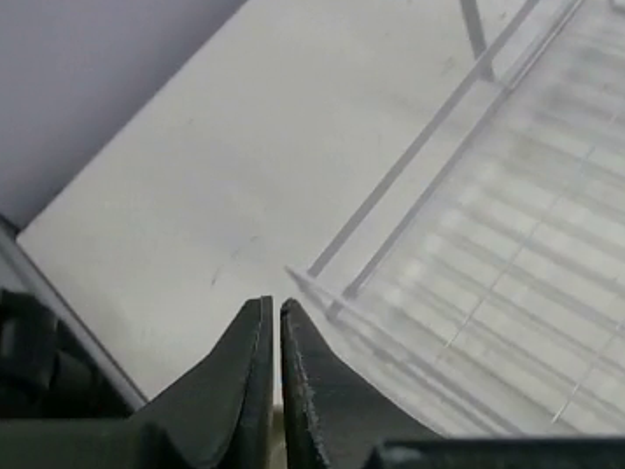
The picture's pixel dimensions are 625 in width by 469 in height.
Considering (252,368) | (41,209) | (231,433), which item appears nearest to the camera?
(231,433)

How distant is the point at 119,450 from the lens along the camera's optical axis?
39 millimetres

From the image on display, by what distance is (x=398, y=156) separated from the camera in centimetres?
63.5

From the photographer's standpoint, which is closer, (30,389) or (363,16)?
(30,389)

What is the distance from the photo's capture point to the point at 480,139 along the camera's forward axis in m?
0.61

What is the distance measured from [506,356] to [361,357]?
0.364 feet

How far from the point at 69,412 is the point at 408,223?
325 mm

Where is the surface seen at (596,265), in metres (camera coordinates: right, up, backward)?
(0.209, -0.022, -0.518)

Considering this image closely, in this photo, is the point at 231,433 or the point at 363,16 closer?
the point at 231,433

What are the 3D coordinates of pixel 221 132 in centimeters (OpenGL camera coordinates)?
(-9.8, 11.0, -73.6)

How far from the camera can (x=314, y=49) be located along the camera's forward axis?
2.451 feet

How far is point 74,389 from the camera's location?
22.22 inches

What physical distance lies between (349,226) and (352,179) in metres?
0.06

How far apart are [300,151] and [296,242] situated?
0.10 meters

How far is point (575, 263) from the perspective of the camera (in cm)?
52.5

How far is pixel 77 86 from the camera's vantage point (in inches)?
30.72

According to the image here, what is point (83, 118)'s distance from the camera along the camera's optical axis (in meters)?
0.81

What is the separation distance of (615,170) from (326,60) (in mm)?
318

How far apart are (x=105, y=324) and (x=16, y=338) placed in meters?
0.15

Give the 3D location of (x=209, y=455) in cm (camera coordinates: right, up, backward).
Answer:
(-1.1, -2.3, -7.1)

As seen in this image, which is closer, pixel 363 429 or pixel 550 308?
pixel 363 429

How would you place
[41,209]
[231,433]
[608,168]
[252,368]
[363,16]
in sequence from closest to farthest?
[231,433] → [252,368] → [608,168] → [363,16] → [41,209]

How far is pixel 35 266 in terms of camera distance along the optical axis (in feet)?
2.41
